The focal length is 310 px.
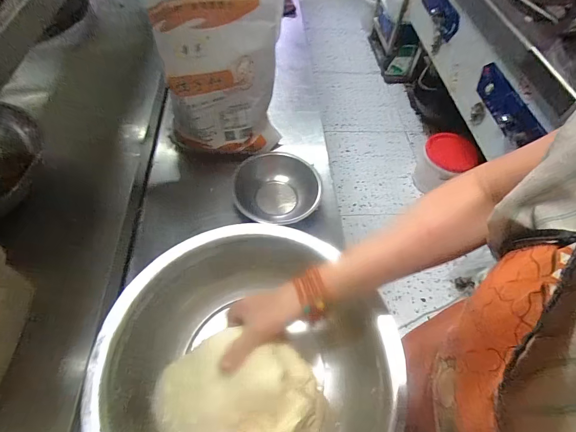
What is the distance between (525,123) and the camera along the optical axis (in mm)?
1081

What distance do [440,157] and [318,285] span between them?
1.475m

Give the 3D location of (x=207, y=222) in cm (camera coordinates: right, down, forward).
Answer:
(-17.1, 1.4, 65.7)

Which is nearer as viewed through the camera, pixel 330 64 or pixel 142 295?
pixel 142 295

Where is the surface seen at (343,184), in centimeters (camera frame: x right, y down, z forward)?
(30.0, -17.4, 167.8)

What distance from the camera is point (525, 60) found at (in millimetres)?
1077

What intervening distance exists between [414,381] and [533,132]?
1064mm

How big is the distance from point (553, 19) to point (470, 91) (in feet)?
1.193

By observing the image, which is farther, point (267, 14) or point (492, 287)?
point (267, 14)

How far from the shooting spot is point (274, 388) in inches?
12.67

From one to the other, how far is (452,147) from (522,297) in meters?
1.586

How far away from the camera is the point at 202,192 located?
68.3 cm

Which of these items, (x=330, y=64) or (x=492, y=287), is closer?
(x=492, y=287)

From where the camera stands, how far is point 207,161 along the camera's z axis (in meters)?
0.730

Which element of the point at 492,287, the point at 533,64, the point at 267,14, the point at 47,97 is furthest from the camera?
the point at 533,64

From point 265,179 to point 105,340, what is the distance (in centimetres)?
41.0

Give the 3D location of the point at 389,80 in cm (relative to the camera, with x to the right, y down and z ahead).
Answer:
(73.8, -98.8, 224.9)

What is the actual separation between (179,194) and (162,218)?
2.55 inches

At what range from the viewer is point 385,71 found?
2.244 metres

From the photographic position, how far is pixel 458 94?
4.778ft

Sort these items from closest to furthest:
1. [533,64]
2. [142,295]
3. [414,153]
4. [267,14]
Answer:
[142,295] → [267,14] → [533,64] → [414,153]

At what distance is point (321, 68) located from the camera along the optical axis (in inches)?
88.71

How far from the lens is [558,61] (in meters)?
0.956
